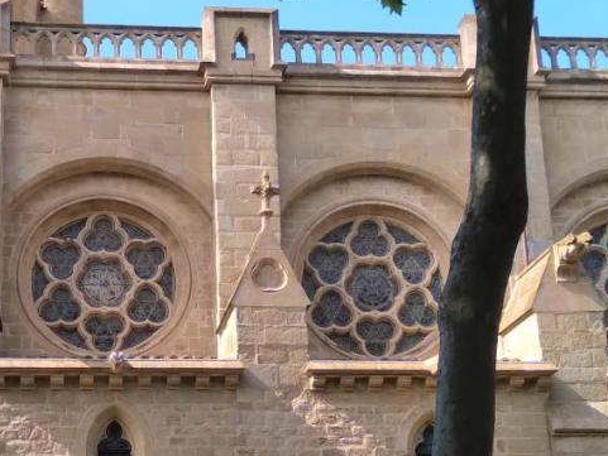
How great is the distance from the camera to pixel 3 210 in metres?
17.8

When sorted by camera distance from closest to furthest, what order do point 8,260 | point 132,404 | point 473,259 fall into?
point 473,259 → point 132,404 → point 8,260

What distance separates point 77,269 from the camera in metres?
18.3

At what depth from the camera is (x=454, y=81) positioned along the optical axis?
2004cm

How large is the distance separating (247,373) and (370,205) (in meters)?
5.09

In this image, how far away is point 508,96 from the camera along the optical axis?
823cm

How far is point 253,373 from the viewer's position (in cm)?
1531

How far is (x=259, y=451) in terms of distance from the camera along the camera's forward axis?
14.9 meters

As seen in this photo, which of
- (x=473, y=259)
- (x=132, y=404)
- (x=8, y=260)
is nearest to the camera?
(x=473, y=259)

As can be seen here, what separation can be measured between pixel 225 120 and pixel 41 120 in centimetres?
292

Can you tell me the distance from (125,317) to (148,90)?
372cm

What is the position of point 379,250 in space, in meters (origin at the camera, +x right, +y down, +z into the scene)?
(1.20, 0.38, 19.39)

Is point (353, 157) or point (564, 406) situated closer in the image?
point (564, 406)

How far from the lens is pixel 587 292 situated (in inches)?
666

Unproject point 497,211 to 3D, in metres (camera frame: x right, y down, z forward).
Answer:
(1.26, -0.10, 8.06)

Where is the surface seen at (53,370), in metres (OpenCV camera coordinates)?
(-3.16, 1.81, 14.63)

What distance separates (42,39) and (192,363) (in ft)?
23.4

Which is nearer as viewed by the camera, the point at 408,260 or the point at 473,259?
the point at 473,259

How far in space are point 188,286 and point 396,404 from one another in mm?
4250

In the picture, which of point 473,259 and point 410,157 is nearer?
point 473,259

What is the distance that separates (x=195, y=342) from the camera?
1789 cm

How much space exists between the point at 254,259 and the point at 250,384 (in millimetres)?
1836

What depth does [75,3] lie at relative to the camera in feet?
90.8
